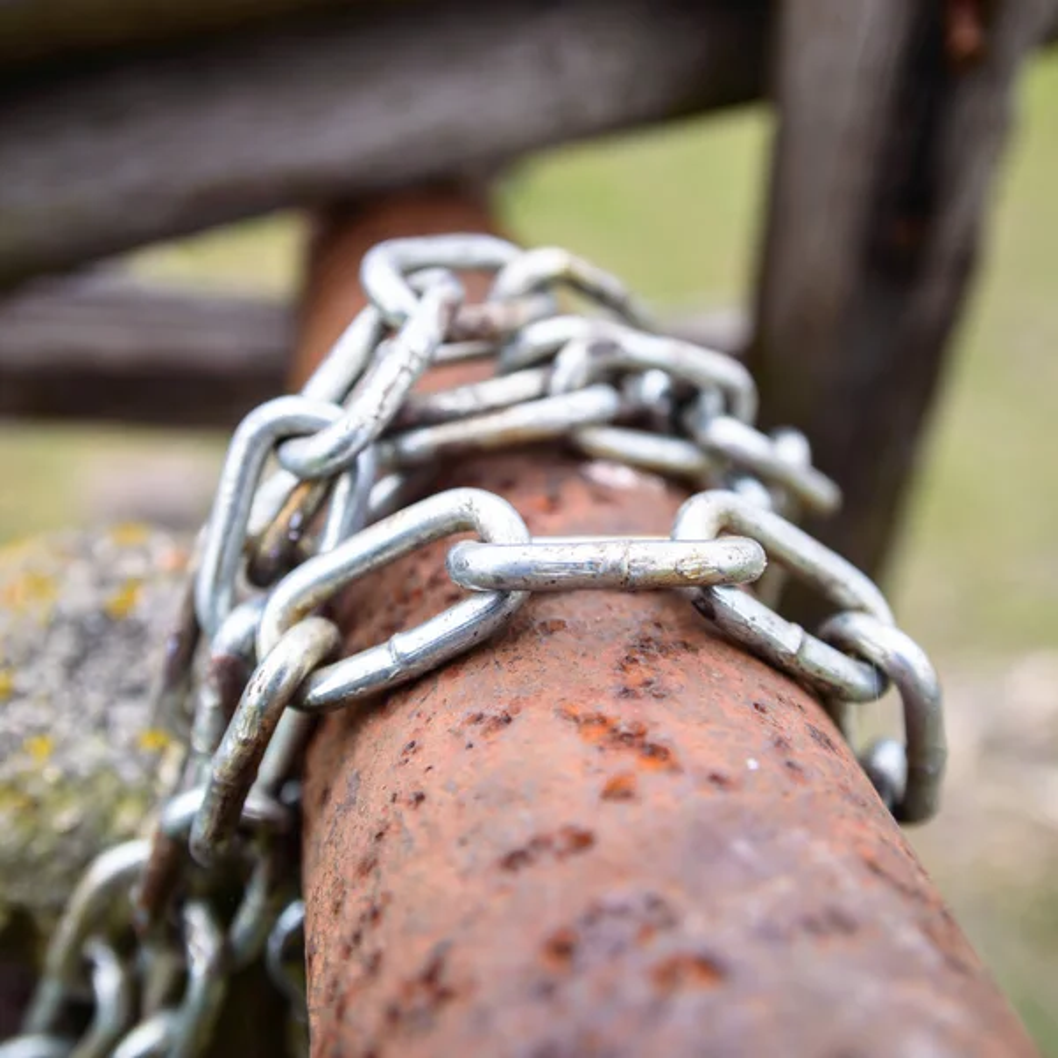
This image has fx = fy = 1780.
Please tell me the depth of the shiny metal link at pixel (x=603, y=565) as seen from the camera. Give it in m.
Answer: The camera is 0.235 meters from the shiny metal link at pixel (x=603, y=565).
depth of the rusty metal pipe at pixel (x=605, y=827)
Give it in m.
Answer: It's about 0.209 meters away.
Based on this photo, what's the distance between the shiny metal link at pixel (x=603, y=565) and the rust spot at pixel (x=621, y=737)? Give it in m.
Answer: Best guess: 0.025 meters.
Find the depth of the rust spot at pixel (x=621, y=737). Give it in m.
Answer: About 0.222 meters from the camera.
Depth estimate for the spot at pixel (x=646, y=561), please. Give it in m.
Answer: It's about 0.236 meters away.
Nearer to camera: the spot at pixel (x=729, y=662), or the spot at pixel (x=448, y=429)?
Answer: That would be the spot at pixel (x=729, y=662).
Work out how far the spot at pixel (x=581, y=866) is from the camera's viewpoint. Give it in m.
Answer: 0.205 meters, roughly.
